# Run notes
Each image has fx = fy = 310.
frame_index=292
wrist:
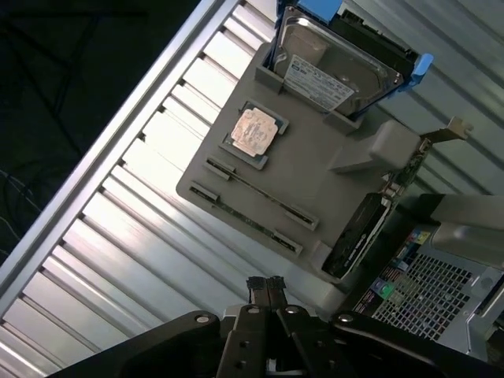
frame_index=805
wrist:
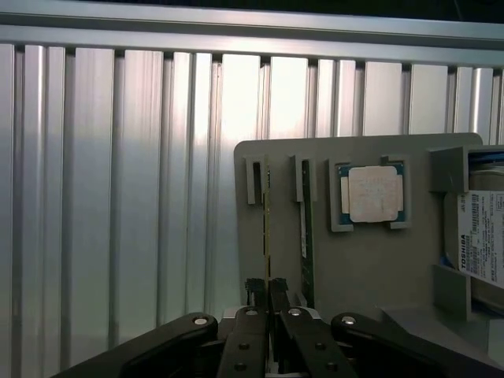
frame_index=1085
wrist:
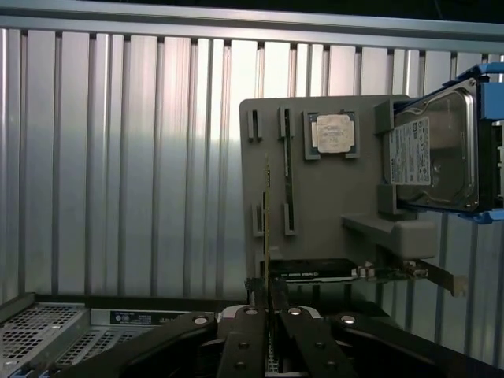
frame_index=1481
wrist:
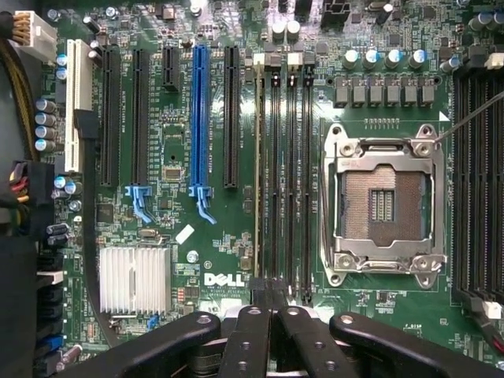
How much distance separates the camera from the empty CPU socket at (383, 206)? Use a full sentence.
The z-distance from the camera to the empty CPU socket at (383, 206) is 0.195 m.
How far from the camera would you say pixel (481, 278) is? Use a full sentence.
In this image, the depth of pixel (481, 278) is roughly 0.187 m.
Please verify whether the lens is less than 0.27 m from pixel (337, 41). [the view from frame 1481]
Yes
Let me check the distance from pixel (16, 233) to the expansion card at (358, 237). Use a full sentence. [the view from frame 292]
The estimated distance from the expansion card at (358, 237) to pixel (16, 233) is 1.404 m.
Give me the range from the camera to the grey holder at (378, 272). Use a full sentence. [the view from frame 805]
The estimated depth of the grey holder at (378, 272) from the camera is 0.251 m.
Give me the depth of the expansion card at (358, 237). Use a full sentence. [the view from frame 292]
The distance from the camera to the expansion card at (358, 237) is 0.292 m.
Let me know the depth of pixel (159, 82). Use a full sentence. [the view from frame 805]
The z-distance from the camera to pixel (159, 82) is 0.253 m.
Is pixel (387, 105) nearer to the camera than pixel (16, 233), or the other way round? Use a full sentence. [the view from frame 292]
In the depth comparison of pixel (16, 233) and pixel (387, 105), the closer one is pixel (387, 105).
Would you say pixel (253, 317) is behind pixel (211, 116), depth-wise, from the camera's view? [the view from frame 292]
No
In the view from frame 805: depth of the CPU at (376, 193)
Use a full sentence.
The CPU at (376, 193) lies at roughly 0.237 m from the camera.
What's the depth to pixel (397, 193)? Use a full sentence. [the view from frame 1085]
The distance between the lens and pixel (397, 193) is 0.332 m.
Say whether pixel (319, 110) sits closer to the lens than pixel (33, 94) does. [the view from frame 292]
Yes
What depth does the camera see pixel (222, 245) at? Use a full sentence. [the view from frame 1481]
The camera sees pixel (222, 245) at a depth of 0.203 m.
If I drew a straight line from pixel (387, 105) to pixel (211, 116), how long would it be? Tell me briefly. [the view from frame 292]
Straight-line distance, pixel (387, 105) to pixel (211, 116): 0.213 m.
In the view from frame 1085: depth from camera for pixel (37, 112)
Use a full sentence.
From where the picture was taken, pixel (37, 112) is about 0.365 m away.
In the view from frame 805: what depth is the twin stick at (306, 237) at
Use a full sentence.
The estimated depth of the twin stick at (306, 237) from the camera is 0.234 m.
